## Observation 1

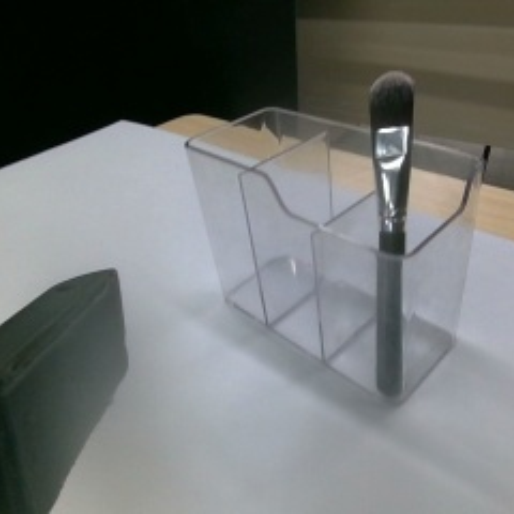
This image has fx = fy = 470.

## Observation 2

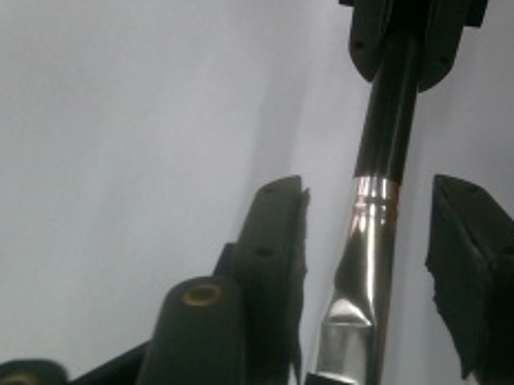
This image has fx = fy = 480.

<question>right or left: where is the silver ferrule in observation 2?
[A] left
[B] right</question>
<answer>B</answer>
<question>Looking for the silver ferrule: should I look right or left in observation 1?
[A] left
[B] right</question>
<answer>B</answer>
